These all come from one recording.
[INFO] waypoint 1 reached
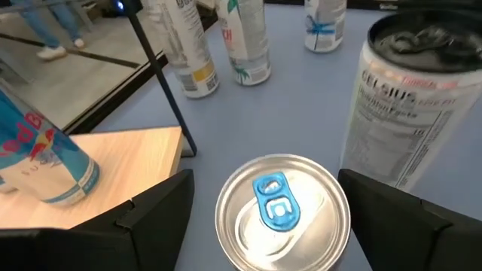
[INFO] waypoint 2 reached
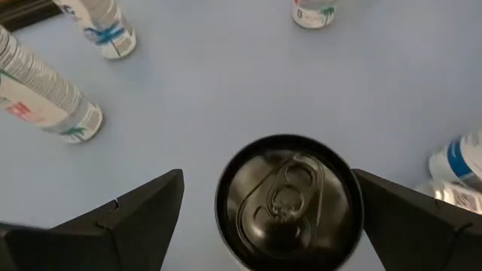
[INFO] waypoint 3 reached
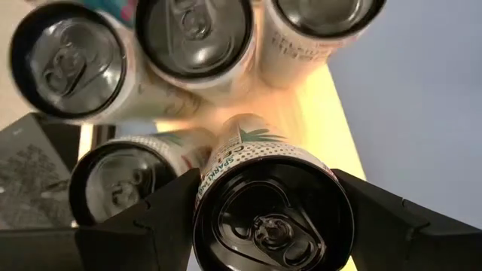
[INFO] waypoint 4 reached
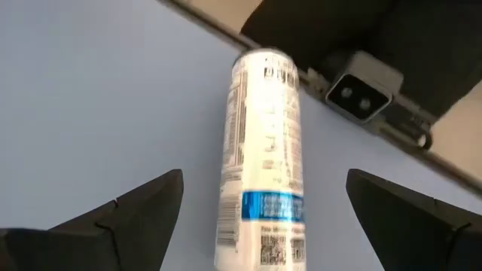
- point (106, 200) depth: 8 inches
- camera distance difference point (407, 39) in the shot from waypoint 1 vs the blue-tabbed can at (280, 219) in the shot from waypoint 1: 1 inch
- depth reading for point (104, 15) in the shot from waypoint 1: 123 inches
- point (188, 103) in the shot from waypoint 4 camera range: 10 inches
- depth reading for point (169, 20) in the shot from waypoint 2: 15 inches
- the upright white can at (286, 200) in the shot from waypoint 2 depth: 4 inches
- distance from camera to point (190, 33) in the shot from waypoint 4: 11 inches
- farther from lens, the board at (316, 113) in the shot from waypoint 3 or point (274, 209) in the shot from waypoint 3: The board at (316, 113) in the shot from waypoint 3
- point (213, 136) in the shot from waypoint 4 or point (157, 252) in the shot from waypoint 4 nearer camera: Point (157, 252) in the shot from waypoint 4
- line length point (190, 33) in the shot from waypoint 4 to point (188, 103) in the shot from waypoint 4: 4 inches
